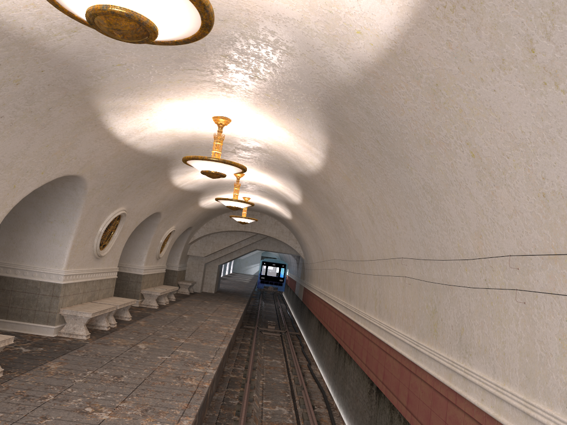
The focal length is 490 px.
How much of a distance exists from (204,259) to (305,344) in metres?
7.20

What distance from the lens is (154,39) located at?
2.89m

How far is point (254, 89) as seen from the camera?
6.05 meters

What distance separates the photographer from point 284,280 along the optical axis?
3839 cm

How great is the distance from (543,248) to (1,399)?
561cm

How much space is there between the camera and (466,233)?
4089mm

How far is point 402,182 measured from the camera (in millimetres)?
5140

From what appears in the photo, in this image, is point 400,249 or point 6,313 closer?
point 400,249

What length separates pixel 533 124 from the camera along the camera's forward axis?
2.68m

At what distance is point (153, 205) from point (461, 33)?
433 inches

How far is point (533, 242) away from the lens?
312 centimetres

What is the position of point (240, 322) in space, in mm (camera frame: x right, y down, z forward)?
(-1409, 3581, 15916)

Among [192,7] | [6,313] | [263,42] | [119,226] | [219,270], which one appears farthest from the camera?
[219,270]

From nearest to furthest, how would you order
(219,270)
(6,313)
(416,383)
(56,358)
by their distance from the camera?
1. (416,383)
2. (56,358)
3. (6,313)
4. (219,270)

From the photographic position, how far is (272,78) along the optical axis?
5.47m

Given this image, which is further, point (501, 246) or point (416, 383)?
point (416, 383)

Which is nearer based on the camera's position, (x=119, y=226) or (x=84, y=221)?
(x=84, y=221)

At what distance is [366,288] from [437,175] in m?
4.80

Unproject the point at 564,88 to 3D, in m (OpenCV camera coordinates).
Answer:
(1.34, -0.59, 2.34)

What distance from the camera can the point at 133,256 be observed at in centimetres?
1516

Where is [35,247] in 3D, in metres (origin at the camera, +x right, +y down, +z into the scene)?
(-4.65, 0.65, 9.19)

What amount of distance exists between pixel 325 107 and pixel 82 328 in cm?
661

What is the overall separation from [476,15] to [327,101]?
2727 millimetres
